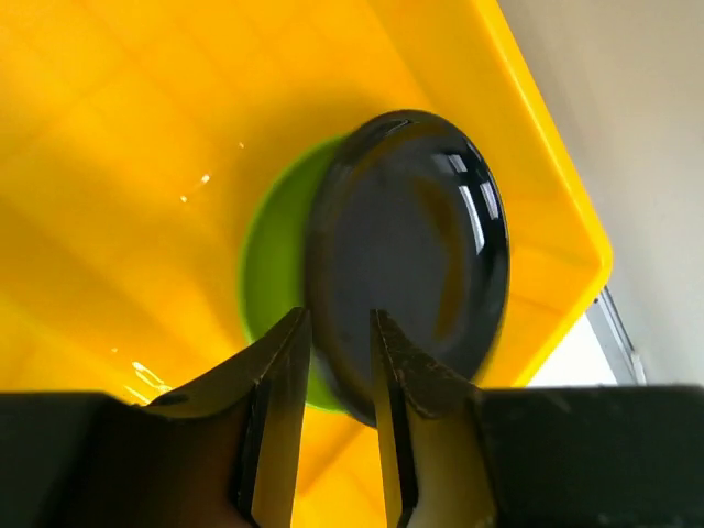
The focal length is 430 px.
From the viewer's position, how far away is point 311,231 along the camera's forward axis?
0.572 ft

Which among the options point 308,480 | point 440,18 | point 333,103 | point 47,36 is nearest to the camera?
point 47,36

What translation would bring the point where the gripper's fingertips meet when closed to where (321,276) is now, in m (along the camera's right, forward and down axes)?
(-0.008, 0.029, -0.014)

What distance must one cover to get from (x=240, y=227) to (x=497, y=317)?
140 mm

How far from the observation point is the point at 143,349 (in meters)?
0.201

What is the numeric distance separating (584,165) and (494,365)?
15.0 cm

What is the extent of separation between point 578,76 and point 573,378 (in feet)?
0.796

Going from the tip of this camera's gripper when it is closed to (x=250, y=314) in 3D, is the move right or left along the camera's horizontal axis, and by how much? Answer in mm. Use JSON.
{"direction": "left", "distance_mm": 47}

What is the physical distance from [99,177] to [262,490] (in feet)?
0.519

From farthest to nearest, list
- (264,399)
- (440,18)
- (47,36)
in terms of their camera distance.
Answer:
(440,18), (47,36), (264,399)

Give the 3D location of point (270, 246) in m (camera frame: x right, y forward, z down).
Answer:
(-0.042, 0.211, -0.011)

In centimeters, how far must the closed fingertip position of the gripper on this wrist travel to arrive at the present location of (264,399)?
6.7

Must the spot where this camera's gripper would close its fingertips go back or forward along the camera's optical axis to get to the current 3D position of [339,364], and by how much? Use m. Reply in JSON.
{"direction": "forward", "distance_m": 0.036}

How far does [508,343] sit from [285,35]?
200mm

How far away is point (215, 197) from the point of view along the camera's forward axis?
20.4cm

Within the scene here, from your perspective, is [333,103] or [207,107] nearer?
[207,107]

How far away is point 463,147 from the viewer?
207mm

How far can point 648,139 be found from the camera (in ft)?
0.784

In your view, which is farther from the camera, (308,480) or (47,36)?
(308,480)

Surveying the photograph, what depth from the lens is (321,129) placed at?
22.1 cm

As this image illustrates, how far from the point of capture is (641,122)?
23.4 cm

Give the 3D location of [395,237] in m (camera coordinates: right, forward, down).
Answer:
(0.019, 0.199, -0.015)

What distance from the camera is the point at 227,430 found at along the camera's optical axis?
6.0 centimetres

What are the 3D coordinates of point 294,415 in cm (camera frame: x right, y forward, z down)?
(-1.7, 12.1, 4.1)

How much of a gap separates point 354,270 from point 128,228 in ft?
0.336

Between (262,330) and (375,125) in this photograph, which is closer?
(375,125)

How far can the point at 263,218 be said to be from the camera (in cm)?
21.4
